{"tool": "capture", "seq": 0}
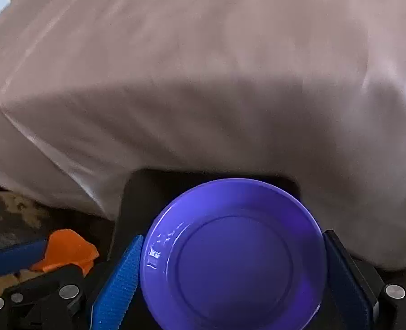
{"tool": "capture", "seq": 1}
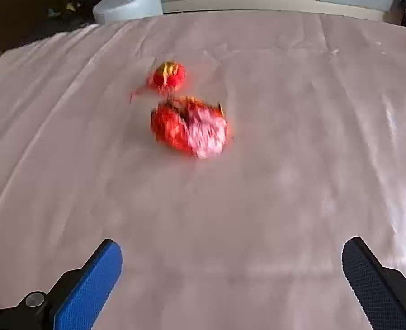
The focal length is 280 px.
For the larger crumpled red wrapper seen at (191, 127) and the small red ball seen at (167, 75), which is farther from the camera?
small red ball
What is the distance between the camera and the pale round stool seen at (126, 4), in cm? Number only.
105.2
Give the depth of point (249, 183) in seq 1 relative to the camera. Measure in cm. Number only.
23.0
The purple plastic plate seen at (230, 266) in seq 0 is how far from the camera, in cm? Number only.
11.5
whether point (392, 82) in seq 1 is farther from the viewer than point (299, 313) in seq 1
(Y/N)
Y
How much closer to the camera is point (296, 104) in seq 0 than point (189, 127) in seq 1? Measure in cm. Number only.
9.6
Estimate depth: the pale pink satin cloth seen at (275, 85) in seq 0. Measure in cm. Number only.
13.9
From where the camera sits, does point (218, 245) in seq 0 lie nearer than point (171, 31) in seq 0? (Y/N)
Y
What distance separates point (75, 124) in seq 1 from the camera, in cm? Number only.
31.7
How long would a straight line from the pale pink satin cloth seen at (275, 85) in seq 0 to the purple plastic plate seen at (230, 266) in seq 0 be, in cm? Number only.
9.3
